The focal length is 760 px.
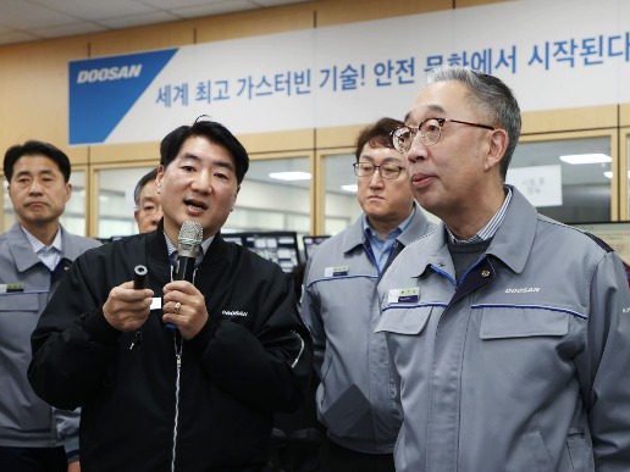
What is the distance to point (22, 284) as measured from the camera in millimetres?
2544

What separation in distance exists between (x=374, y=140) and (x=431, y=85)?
1051 millimetres

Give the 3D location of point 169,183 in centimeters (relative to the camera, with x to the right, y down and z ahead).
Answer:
(-33, -12, 176)

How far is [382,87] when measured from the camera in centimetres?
584

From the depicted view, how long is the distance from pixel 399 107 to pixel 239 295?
14.0 ft

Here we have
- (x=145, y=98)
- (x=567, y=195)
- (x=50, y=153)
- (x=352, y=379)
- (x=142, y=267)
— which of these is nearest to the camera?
(x=142, y=267)

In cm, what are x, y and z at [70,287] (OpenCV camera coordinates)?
(-53, 11, 170)

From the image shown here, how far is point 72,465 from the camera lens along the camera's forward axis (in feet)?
7.36

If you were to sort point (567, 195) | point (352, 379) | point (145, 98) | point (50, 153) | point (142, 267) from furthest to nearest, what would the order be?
point (145, 98) > point (567, 195) > point (50, 153) > point (352, 379) > point (142, 267)

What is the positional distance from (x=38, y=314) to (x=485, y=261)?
1622 mm

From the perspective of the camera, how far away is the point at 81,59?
7.22 meters

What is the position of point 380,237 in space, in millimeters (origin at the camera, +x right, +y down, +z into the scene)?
(221, 4, 2578)

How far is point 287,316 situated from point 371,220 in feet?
2.98

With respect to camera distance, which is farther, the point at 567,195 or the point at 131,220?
the point at 131,220

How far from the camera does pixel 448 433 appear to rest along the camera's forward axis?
4.50ft

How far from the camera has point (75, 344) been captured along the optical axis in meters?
1.52

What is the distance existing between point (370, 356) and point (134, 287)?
1.07m

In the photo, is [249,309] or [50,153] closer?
[249,309]

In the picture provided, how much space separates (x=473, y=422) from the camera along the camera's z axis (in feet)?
4.44

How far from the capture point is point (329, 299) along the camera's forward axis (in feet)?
8.12

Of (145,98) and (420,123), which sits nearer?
(420,123)

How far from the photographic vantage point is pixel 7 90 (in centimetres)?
763

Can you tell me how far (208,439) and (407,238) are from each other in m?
1.12
